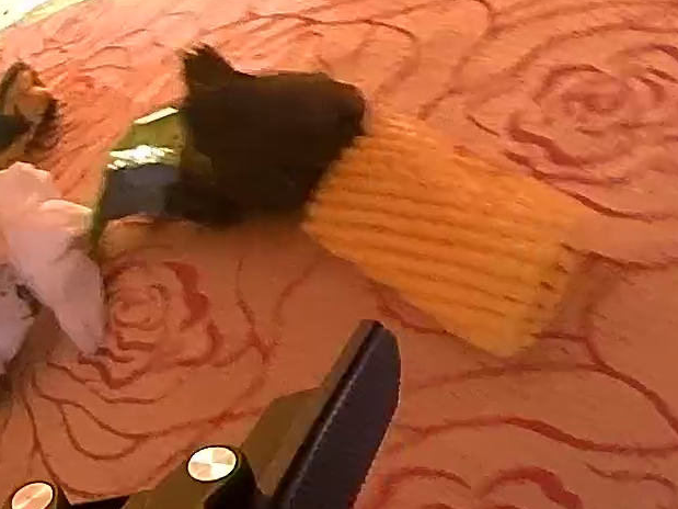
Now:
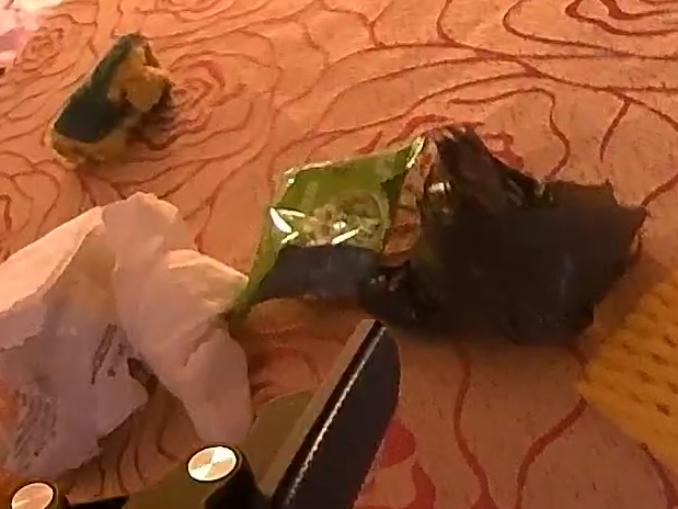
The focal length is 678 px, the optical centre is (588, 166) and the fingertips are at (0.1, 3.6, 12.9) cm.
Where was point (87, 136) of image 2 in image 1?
out of view
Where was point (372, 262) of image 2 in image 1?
[177, 175]
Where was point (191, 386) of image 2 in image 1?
[58, 295]
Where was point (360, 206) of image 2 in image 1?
[171, 140]
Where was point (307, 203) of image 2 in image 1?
[136, 146]
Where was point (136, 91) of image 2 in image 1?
[26, 105]
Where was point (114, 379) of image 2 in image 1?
[4, 298]
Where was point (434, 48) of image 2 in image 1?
[241, 23]
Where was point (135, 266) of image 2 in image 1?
[17, 216]
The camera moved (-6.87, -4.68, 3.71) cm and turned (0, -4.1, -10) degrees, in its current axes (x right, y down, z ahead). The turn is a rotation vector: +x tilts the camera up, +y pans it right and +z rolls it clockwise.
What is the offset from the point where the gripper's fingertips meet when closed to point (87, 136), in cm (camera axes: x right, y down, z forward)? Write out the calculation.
In image 1: out of view, so can't triangulate
Depth ≈ 22.9 cm
Right of the camera ≈ -21.3 cm
Down from the camera ≈ -1.3 cm
From the fingertips = (right, down, depth) - fingertips = (-21.3, -1.3, 22.9) - (0.1, 3.6, 12.9) = (-21.4, -4.9, 10.0) cm
Between the fingers? no
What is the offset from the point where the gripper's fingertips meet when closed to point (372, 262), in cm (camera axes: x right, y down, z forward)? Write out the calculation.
In image 1: (177, 175)
Lens distortion: too large to triangulate
Depth ≈ 17.5 cm
Right of the camera ≈ -5.8 cm
Down from the camera ≈ 2.6 cm
From the fingertips = (right, down, depth) - fingertips = (-5.8, 2.6, 17.5) - (0.1, 3.6, 12.9) = (-5.9, -1.0, 4.6) cm
Between the fingers? no
